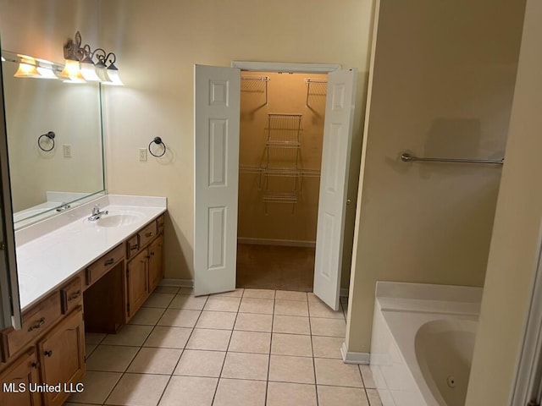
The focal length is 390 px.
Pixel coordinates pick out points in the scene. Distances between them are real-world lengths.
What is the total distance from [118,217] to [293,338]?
1.76 metres

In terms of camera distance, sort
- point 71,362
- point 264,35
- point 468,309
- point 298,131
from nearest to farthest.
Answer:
point 71,362 → point 468,309 → point 264,35 → point 298,131

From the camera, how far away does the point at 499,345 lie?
1019 millimetres

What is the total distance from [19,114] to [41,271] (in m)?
1.06

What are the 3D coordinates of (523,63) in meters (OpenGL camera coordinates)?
(0.64, 0.35, -0.99)

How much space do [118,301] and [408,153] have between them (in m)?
2.25

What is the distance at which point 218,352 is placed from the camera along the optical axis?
2.76 meters

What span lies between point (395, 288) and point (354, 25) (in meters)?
2.21

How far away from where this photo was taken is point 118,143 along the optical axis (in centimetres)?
356

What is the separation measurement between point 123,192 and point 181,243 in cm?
72

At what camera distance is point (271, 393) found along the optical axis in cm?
236

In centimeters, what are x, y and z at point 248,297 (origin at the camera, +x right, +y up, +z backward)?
(-21, -88, -366)

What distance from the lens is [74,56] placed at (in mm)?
2961

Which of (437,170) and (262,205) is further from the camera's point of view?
(262,205)

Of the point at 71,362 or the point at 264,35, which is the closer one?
the point at 71,362

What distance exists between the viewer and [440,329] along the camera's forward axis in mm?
2324

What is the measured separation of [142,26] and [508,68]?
2.82 m

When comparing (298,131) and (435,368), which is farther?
(298,131)

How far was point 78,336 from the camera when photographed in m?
2.17

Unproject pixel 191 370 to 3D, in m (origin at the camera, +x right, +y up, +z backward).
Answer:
(-0.51, -1.09, -2.55)

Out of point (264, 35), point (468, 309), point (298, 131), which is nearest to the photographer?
point (468, 309)

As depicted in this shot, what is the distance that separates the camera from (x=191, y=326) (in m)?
3.09

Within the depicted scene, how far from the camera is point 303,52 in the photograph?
11.1 ft
